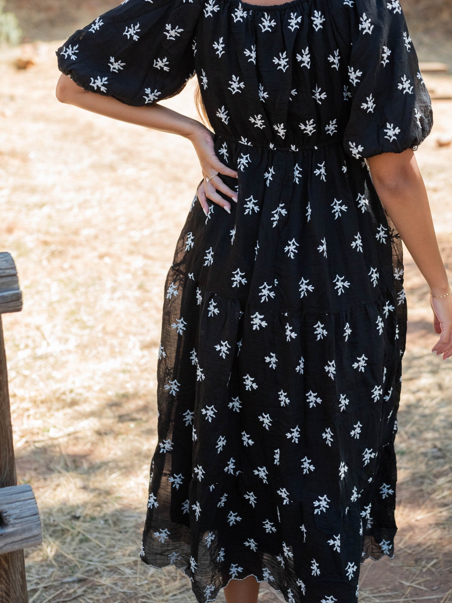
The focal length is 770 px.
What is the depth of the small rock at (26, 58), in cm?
829.7
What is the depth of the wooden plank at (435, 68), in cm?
993.0
